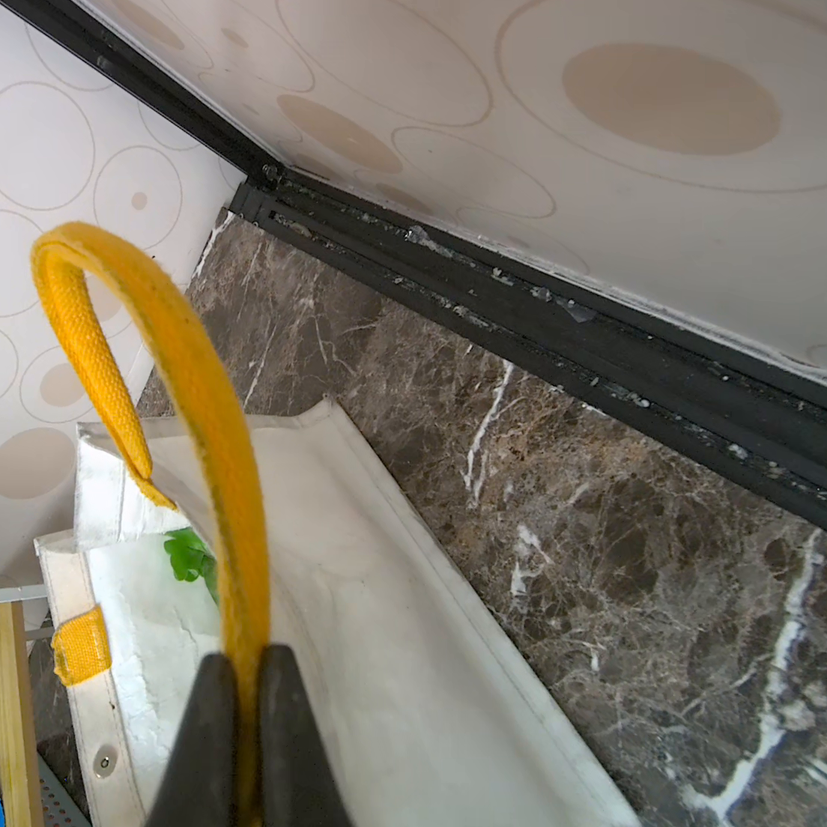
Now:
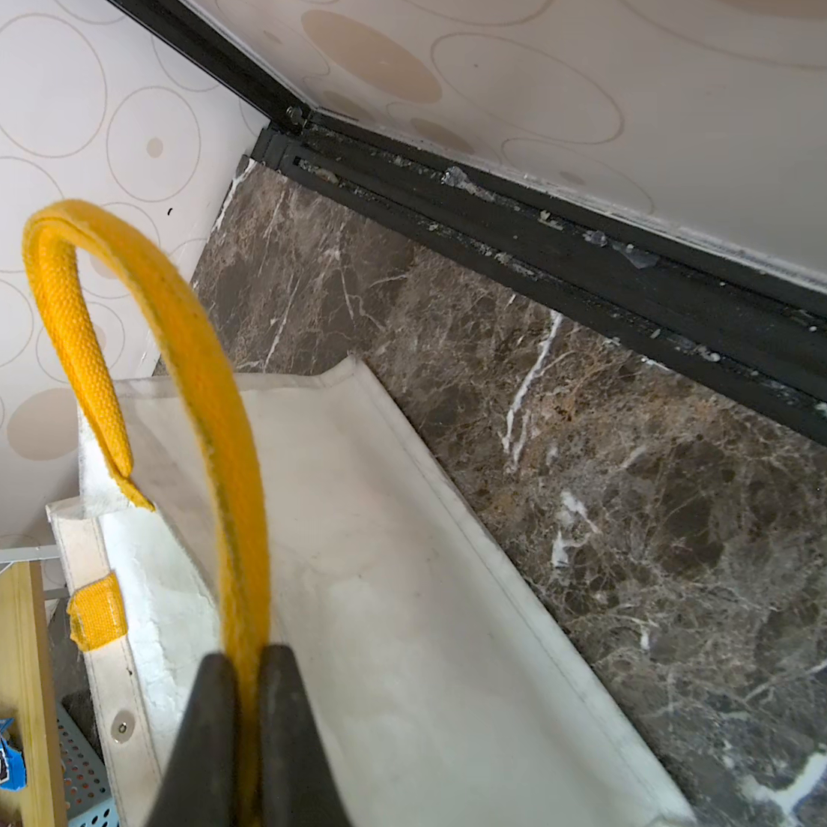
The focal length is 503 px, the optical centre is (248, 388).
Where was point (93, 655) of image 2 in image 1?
[76, 689]
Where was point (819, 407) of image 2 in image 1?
[731, 448]
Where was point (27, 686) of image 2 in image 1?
[7, 729]
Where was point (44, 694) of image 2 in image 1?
[25, 736]
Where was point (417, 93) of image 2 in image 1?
[381, 164]
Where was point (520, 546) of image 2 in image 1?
[482, 577]
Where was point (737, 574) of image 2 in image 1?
[670, 598]
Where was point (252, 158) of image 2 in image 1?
[231, 210]
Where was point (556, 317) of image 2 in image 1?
[508, 366]
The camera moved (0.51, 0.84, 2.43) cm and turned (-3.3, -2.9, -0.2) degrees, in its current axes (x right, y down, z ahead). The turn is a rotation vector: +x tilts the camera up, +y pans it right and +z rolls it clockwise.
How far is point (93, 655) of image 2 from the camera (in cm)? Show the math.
In image 1: (76, 689)
Lens distortion: small, but non-square pixels can throw off triangulation
Depth ~ 28.2 cm
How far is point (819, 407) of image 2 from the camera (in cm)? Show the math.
In image 1: (731, 448)
Lens distortion: small
With the camera's turn undone = (731, 448) rotated by (3.3, 2.9, 0.2) degrees = (779, 423)
Disparity in x = 779 - 819 = -40 px
Pixels from centre = 779 - 248 = 531 px
Depth = (focal length * move right - pixels from centre * move ahead) / disparity = (503 * 0.51 - 531 * 2.43) / (-40) = (256.53 - 1290.33) / (-40) = -1033.8 / (-40) = 25.8 cm
